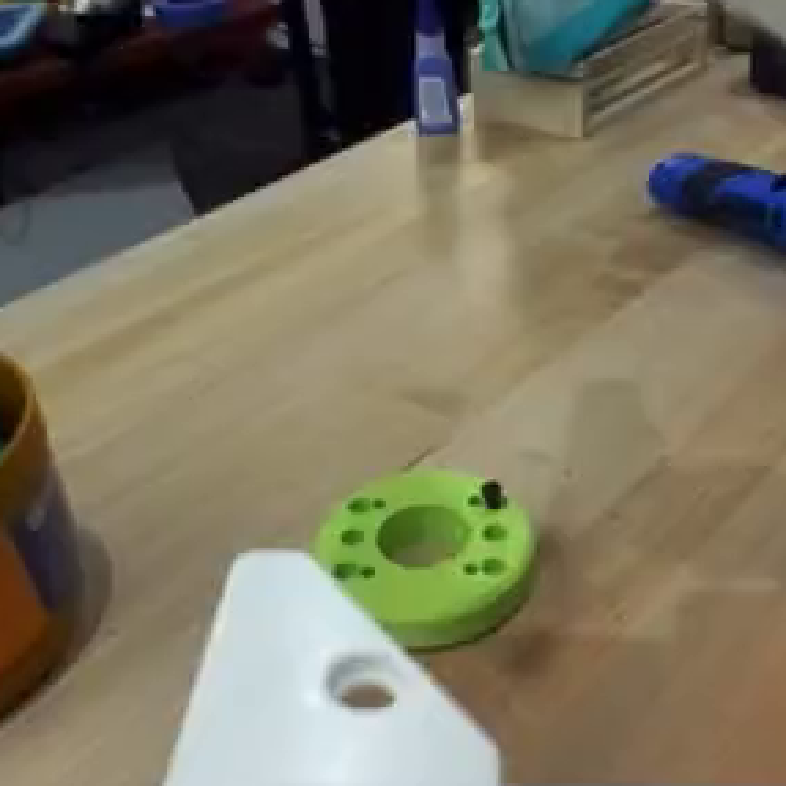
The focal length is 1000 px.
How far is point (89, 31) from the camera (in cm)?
138.7
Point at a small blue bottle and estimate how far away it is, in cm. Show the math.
Location: (431, 72)
Edge pixels: (436, 1), (436, 135)
Span in the image = 135 - 1 = 134 px
True span ≈ 9.8 cm
Distance from the camera = focal length · true span / span in the image = 1000 · 9.8 / 134 = 73.1 cm
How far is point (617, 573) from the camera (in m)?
0.408
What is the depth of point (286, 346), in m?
0.565
